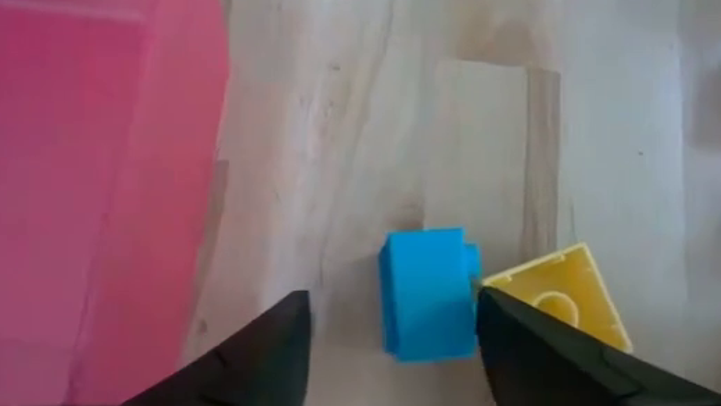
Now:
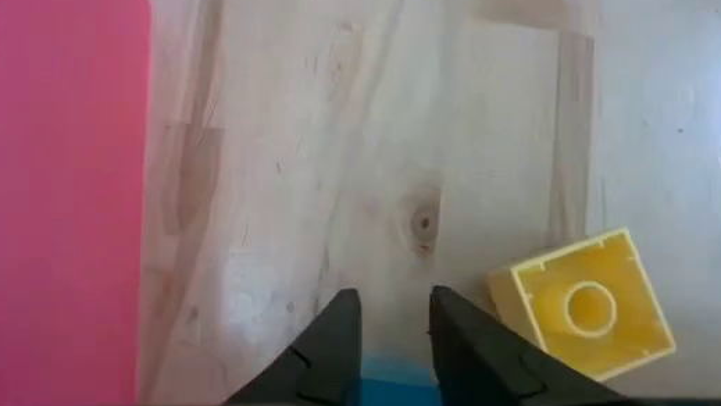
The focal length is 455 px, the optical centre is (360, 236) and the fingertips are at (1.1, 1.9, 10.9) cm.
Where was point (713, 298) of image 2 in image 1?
[674, 304]
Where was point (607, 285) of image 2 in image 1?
[569, 294]
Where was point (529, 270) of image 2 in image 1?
[499, 281]
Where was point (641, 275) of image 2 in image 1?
[599, 285]
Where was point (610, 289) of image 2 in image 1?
[572, 298]
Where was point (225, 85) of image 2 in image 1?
[226, 123]
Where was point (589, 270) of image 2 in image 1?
[552, 281]
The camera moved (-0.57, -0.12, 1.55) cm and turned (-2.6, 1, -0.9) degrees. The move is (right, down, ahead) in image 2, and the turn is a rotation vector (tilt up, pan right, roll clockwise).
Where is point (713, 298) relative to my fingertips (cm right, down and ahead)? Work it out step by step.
Match in image 1: (674, 304)
Lens distortion: small
Corrected for the turn = (674, 304) rotated by (2.6, -1, 0.9) degrees = (660, 287)
Parallax in x = 660 − 713 = -53 px
Pixels from centre = 660 − 360 = 300 px
Depth = (focal length × move right − pixels from centre × move ahead) / parallax = (455 × (-0.57) − 300 × 1.55) / (-53) = (-259.35 − 465) / (-53) = -724.35 / (-53) = 13.7 cm
Right of the camera ≈ 10.8 cm
Down from the camera ≈ 1.9 cm
From the fingertips = (right, down, depth) − fingertips = (10.8, 1.9, 13.7) − (1.1, 1.9, 10.9) = (9.7, 0.0, 2.8) cm
Between the fingers? no
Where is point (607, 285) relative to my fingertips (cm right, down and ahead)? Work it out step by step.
Match in image 1: (569, 294)
Lens distortion: small
Corrected for the turn = (569, 294) rotated by (2.6, -1, 0.9) degrees = (558, 276)
Parallax in x = 558 − 607 = -49 px
Pixels from centre = 558 − 360 = 198 px
Depth = (focal length × move right − pixels from centre × move ahead) / parallax = (455 × (-0.57) − 198 × 1.55) / (-49) = (-259.35 − 306.9) / (-49) = -566.25 / (-49) = 11.6 cm
Right of the camera = (x − centre x) × depth / focal length = (607 − 360) × 11.6 / 455 = 6.3 cm
Down from the camera = (y − centre y) × depth / focal length = (285 − 236) × 11.6 / 455 = 1.2 cm
From the fingertips = (right, down, depth) − fingertips = (6.3, 1.2, 11.6) − (1.1, 1.9, 10.9) = (5.2, -0.7, 0.7) cm
Between the fingers? no
